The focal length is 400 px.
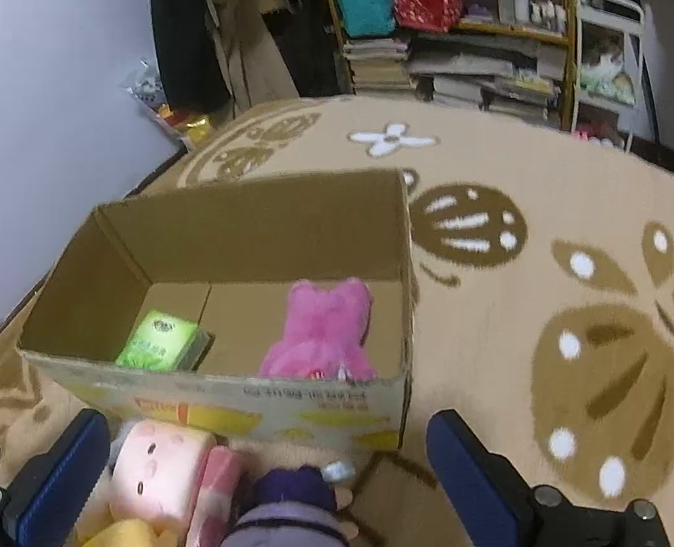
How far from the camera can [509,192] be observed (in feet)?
1.247

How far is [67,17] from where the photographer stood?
0.780 meters

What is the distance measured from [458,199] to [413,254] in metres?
0.087

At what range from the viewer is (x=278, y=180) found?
25.7 cm

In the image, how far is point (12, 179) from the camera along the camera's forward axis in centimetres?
82.4

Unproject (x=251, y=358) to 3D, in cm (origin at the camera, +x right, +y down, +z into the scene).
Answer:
(-6.4, 6.5, 29.2)

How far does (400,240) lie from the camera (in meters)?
0.283

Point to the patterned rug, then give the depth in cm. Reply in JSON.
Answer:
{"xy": [558, 274], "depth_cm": 30.5}

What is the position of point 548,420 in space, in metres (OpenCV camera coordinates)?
(0.149, 0.095, 0.232)

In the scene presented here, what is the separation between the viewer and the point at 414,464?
0.229 m

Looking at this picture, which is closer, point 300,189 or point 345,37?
point 300,189

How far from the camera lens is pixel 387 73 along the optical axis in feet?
3.522

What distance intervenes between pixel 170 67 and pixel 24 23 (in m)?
0.478

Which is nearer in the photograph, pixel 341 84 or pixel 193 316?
pixel 193 316

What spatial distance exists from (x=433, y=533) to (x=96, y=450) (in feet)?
0.662

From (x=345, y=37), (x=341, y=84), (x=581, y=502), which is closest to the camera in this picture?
(x=581, y=502)

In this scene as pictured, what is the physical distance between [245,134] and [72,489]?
59.5cm

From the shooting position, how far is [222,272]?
0.335m
